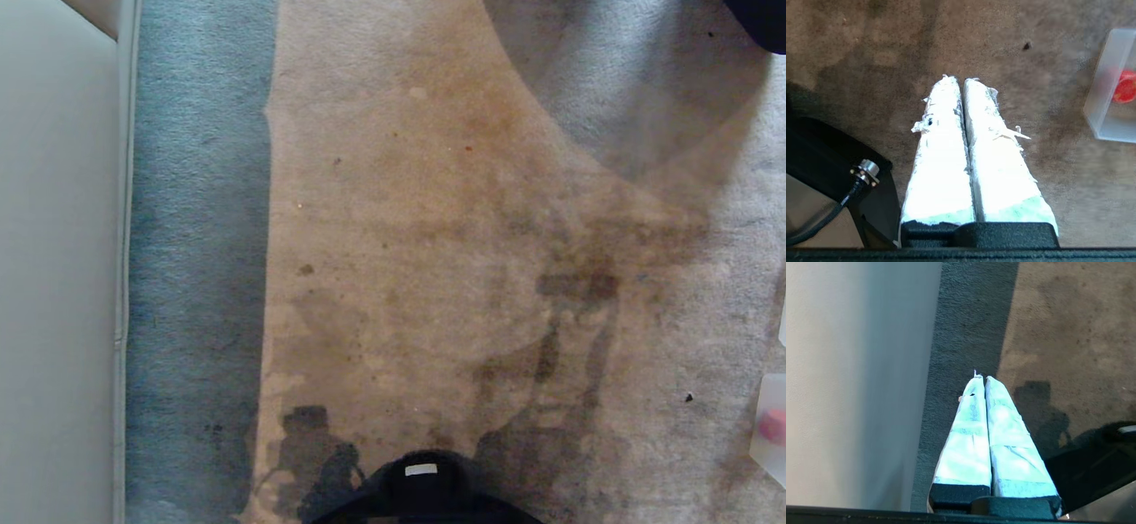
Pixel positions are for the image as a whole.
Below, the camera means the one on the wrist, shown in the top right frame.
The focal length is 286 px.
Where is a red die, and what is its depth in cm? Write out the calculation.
Location: (1127, 86)
Edges: (1124, 103), (1134, 71)
Apparent span = √((1134 - 1124)² + (103 - 71)²) = 34 px
True span ≈ 5.1 cm
Depth = focal length · true span / apparent span = 286 · 5.1 / 34 = 42.9 cm
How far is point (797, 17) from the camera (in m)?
0.469
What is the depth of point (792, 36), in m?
0.481
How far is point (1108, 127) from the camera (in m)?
0.486
